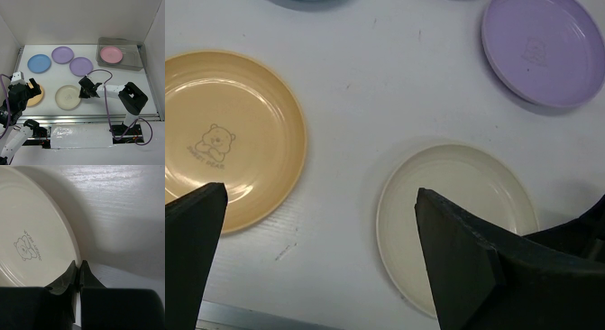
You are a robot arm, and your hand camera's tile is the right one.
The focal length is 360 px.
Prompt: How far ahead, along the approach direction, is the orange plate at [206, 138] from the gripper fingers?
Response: The approach-axis offset between the TCP and the orange plate at [206, 138] is 0.172 m.

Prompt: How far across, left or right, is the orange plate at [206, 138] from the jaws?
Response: To line the gripper up with the orange plate at [206, 138], it needs to move 0.131 m left.

